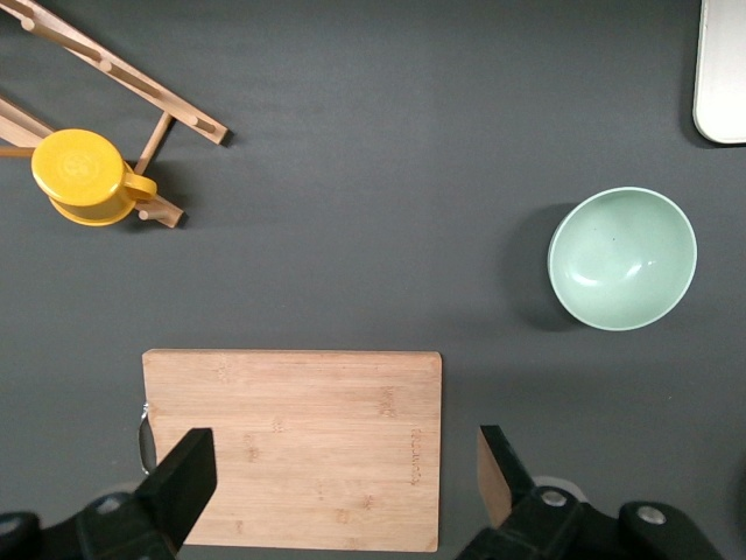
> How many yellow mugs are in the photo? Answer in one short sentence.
There is one yellow mug.
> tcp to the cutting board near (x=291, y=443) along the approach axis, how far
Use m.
0.331m.
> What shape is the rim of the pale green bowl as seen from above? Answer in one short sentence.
The rim of the bowl is round.
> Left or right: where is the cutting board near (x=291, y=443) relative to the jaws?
Left.
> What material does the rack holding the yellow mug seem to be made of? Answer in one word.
Wood
